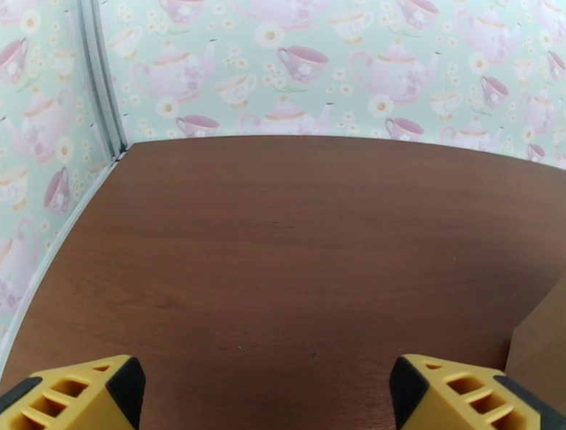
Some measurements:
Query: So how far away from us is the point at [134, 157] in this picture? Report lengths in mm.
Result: Its depth is about 385 mm.
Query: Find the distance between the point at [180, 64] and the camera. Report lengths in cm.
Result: Its depth is about 38.1 cm.
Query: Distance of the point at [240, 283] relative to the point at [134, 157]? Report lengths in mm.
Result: About 270 mm, straight-line.
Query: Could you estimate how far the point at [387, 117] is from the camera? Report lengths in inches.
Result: 16.8 in from the camera.
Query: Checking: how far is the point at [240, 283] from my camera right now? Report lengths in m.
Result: Somewhere near 0.227 m.
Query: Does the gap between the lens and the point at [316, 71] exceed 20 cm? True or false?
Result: true
